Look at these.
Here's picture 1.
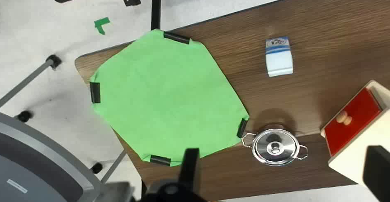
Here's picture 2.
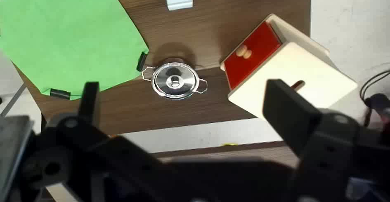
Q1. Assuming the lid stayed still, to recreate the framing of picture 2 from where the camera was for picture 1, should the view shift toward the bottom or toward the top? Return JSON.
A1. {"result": "toward the bottom"}

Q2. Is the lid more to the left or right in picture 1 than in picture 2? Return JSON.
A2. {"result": "right"}

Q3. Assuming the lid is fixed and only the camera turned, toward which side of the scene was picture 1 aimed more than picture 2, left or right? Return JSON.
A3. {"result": "left"}

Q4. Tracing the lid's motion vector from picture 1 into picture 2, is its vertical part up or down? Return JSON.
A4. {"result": "up"}

